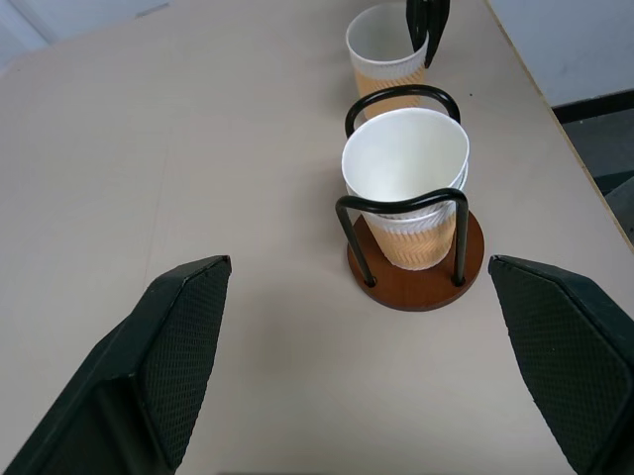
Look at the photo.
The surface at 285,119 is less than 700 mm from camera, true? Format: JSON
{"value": true}
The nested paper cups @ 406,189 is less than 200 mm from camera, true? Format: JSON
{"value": false}
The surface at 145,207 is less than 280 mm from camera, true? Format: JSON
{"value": false}
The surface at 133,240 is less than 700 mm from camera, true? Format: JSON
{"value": true}
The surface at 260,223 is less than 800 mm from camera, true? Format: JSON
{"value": true}
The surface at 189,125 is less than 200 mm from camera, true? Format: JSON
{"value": false}
